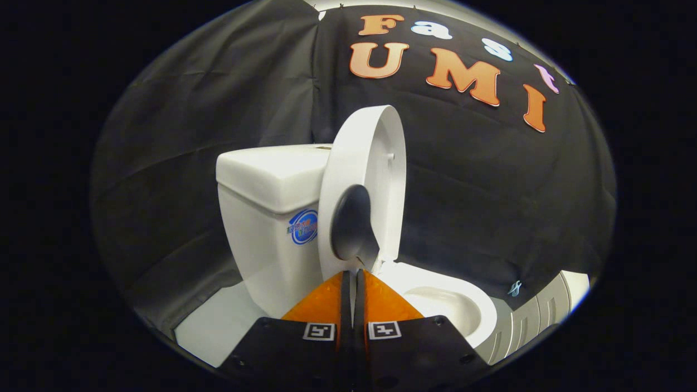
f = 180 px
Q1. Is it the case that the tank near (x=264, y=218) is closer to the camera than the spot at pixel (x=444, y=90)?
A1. yes

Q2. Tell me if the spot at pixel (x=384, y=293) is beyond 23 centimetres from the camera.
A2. no

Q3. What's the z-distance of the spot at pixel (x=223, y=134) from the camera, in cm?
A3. Around 58.3 centimetres.

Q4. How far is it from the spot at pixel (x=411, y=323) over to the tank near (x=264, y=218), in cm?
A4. Looks like 14.8 centimetres.

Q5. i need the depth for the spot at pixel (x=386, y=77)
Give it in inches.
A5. I'd estimate 31.7 inches.

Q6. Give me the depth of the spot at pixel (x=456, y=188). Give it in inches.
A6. Somewhere near 32.8 inches.

